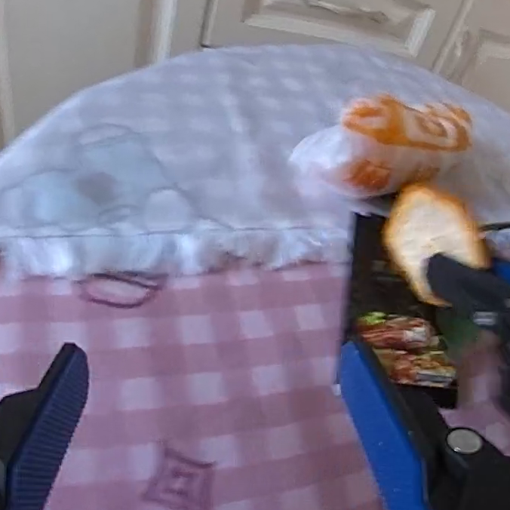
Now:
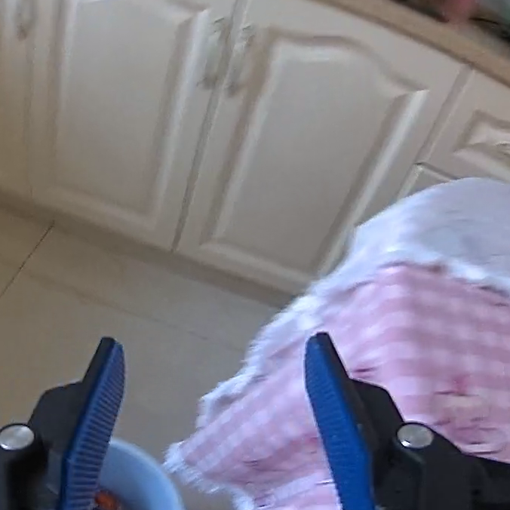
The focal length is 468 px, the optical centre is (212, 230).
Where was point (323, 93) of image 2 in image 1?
[58, 1]
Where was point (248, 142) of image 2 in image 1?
[2, 83]
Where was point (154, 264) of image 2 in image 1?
out of view
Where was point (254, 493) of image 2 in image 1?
out of view
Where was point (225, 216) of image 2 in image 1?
hidden
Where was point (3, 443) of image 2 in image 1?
on the gripper
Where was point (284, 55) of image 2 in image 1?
out of view
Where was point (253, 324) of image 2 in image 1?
hidden
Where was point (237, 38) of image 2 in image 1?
out of view
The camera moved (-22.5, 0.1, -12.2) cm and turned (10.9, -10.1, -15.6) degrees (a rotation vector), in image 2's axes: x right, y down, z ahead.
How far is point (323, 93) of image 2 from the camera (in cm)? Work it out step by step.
In image 1: (58, 1)
Lens distortion: too large to triangulate
Estimated depth: about 77.9 cm
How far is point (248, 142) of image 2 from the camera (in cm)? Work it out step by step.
In image 1: (2, 83)
Lens distortion: too large to triangulate
Estimated depth: about 87.9 cm
